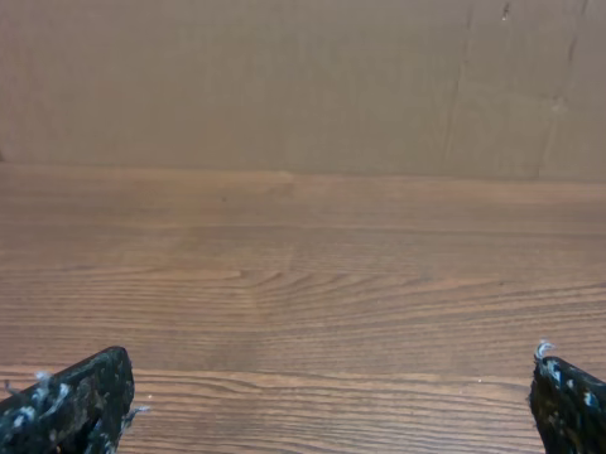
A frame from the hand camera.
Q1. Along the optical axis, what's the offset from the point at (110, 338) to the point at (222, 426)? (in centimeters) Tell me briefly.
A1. Close to -6.9 centimeters.

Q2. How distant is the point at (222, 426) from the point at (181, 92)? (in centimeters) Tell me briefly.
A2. Around 46.3 centimeters, point to point.

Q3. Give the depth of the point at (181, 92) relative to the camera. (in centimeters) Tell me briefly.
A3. Its depth is about 58.5 centimeters.

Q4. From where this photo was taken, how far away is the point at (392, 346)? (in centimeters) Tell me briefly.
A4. 32.0 centimeters.

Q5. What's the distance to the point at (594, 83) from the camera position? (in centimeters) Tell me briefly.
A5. Roughly 52.6 centimeters.

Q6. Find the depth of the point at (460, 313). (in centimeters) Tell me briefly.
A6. The depth is 34.8 centimeters.

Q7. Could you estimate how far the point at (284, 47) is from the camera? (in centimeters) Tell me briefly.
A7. Approximately 54.4 centimeters.

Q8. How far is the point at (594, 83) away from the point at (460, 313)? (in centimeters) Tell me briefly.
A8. Around 41.8 centimeters.

